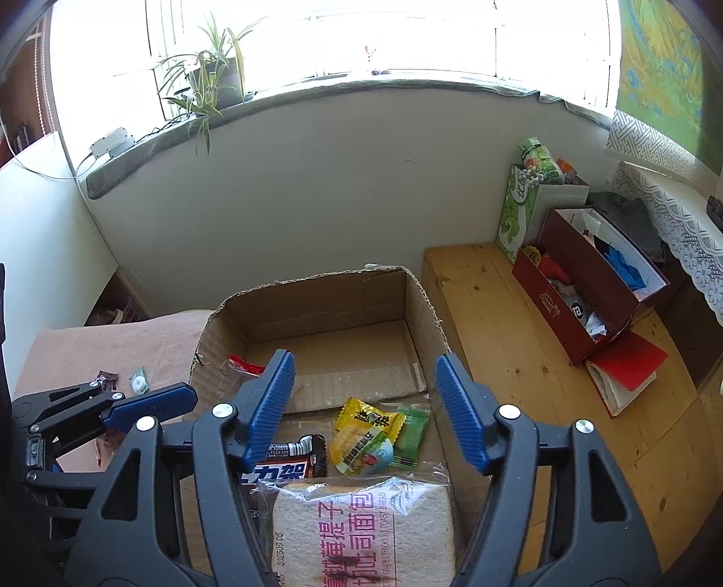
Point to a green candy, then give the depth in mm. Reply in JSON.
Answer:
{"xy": [414, 433], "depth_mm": 175}

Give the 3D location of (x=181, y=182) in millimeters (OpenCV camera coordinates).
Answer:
(-425, -243, 521)

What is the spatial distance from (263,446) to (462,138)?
646 millimetres

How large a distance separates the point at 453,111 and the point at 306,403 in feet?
1.945

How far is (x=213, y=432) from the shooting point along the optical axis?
62 millimetres

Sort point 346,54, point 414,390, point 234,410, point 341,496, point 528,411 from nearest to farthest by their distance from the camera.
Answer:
point 234,410 → point 341,496 → point 414,390 → point 528,411 → point 346,54

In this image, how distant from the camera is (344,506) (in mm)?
110

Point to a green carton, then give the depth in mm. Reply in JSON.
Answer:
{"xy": [520, 207], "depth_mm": 579}

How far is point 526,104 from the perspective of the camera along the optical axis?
460 mm

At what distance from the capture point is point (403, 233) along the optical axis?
70.1 centimetres

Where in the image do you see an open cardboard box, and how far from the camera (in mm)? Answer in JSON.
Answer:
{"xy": [316, 307], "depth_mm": 240}

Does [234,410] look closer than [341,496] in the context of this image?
Yes

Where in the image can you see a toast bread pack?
(362, 528)

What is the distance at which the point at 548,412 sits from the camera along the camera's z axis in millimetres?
386

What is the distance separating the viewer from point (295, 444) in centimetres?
16.5

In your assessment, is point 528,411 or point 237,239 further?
point 237,239

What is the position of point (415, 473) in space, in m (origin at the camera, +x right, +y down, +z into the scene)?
(0.030, 0.106, 0.129)

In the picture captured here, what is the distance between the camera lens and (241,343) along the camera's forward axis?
23.9cm

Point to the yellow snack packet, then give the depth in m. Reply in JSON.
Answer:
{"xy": [362, 433], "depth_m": 0.172}

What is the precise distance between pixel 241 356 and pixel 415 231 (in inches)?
22.30

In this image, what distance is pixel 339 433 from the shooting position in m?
0.177

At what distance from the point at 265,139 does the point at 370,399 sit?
0.533 m

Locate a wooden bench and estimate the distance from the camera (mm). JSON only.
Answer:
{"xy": [520, 361], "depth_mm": 473}
